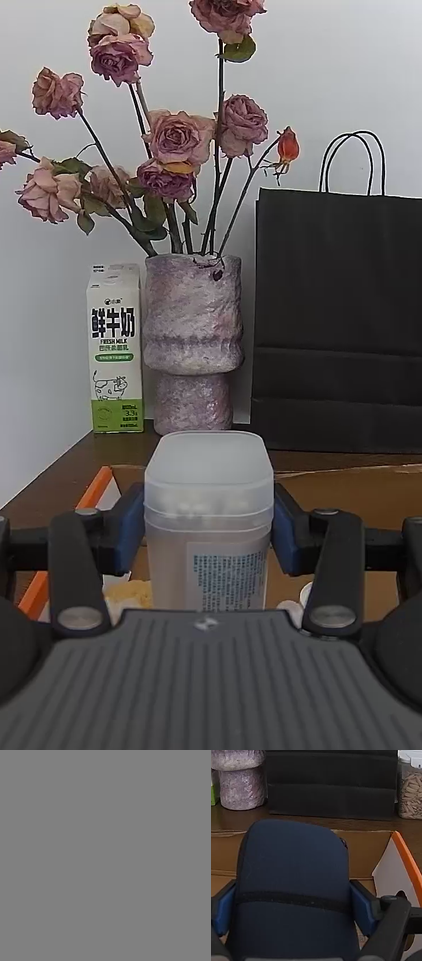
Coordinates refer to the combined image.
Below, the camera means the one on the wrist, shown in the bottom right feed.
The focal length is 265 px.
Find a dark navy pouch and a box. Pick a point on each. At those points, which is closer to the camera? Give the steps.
Dark navy pouch: at (292, 878), depth ≈ 12.7 cm
Box: at (407, 864), depth ≈ 24.0 cm
Compare the depths: 12.7 < 24.0
Answer: dark navy pouch
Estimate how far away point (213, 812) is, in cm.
58.4
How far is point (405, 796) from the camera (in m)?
0.483
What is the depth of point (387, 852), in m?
0.303
